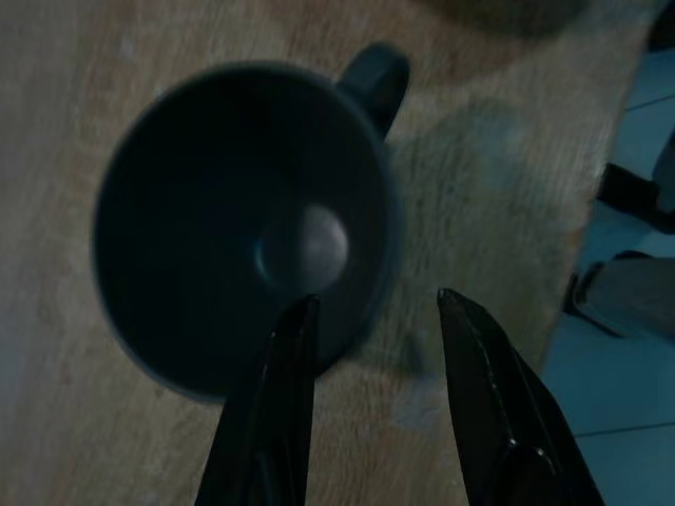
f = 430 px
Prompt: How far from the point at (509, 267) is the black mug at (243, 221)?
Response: about 104 millimetres

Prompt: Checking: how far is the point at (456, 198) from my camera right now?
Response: about 172 millimetres

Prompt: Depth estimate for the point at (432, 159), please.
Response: about 176 millimetres

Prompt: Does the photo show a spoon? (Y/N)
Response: N

